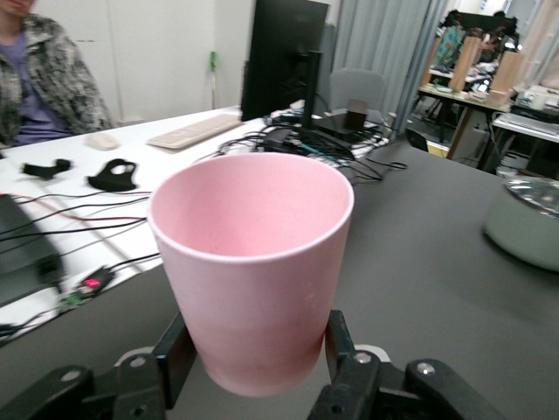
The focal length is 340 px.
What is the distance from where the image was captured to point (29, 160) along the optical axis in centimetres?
90.3

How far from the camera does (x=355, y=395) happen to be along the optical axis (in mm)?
88

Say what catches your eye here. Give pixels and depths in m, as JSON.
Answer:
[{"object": "cup", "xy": [252, 270], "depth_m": 0.091}]

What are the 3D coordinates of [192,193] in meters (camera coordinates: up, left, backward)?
(0.008, 0.036, -0.137)

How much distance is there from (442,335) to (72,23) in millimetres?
2230

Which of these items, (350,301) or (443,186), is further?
(443,186)

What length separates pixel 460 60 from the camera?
8.297ft

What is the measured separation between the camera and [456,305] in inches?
24.93

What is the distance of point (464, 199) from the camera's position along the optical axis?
1.03 metres

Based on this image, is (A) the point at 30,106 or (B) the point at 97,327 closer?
(B) the point at 97,327

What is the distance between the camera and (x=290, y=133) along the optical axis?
3.880ft

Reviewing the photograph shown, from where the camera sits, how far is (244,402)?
0.43m

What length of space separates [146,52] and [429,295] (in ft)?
7.43

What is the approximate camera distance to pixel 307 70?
1069 mm

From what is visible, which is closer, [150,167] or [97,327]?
[97,327]

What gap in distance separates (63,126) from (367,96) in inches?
70.53

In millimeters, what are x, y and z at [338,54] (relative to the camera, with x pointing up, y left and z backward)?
(1218, -431, -2584)

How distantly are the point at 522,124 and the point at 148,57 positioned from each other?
2.41 metres
